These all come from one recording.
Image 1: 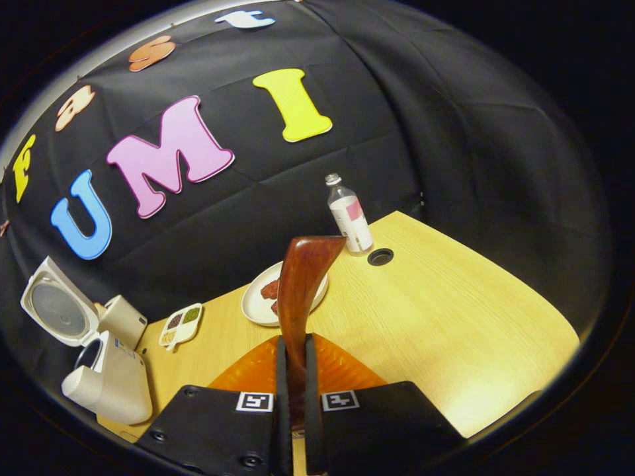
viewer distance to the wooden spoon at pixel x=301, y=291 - 10.3 cm
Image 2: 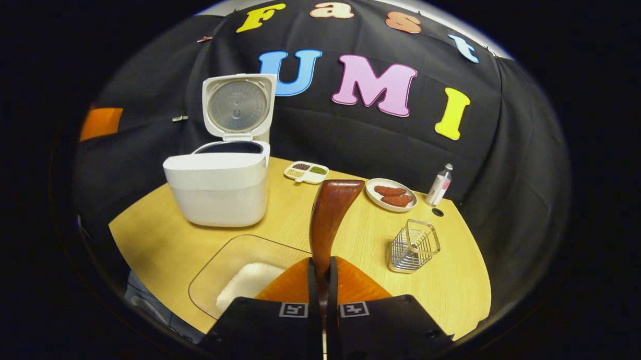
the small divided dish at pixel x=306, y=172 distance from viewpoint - 65.6 cm
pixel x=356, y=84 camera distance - 61.8 cm
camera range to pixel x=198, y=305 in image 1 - 48.6 cm
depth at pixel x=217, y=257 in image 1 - 59.3 cm
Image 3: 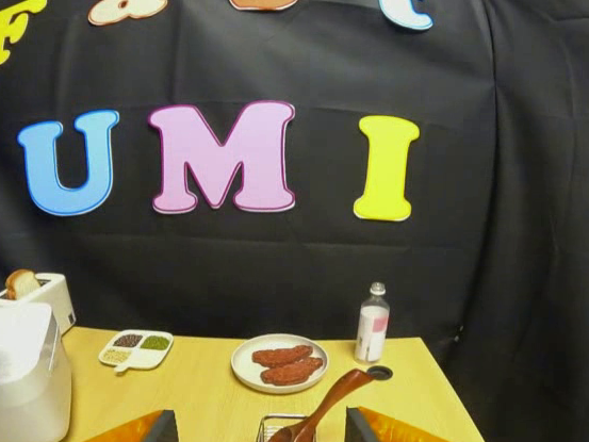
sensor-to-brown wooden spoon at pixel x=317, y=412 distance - 34.8 cm
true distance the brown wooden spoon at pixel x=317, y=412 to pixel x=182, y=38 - 95.1 cm
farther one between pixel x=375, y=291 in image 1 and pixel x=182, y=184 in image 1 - pixel x=182, y=184 in image 1
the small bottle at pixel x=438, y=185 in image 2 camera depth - 50.2 cm
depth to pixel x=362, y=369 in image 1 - 8.7 cm
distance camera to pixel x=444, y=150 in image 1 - 53.5 cm
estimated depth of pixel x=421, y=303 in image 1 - 26.4 cm
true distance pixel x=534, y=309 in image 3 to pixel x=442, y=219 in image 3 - 38.0 cm
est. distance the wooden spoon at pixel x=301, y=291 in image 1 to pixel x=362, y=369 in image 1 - 5.8 cm
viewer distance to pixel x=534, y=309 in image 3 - 71.3 cm
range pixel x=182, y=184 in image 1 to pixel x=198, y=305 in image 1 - 38.8 cm
